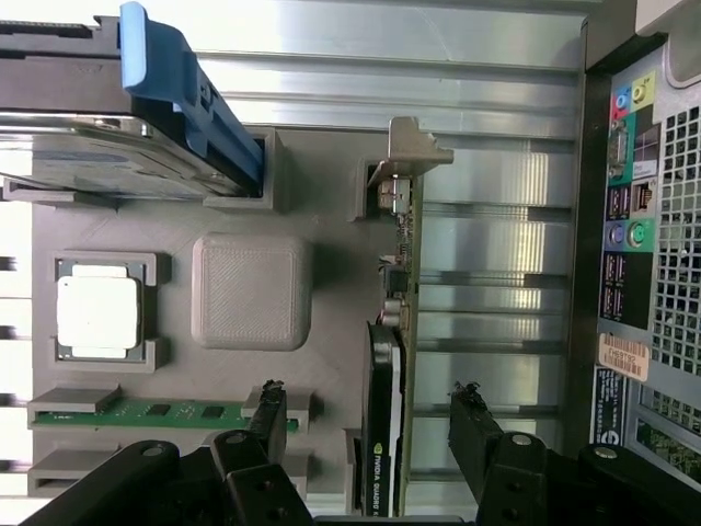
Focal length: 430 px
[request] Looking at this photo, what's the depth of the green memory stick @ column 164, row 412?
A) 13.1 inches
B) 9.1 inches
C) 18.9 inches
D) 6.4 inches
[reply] B
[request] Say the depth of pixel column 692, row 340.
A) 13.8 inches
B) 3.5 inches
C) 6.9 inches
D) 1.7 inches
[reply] C
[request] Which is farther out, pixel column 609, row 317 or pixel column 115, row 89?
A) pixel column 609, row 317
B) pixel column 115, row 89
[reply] A
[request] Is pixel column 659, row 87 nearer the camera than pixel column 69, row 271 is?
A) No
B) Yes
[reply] B
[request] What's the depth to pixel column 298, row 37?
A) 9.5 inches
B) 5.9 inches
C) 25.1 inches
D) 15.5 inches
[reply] A
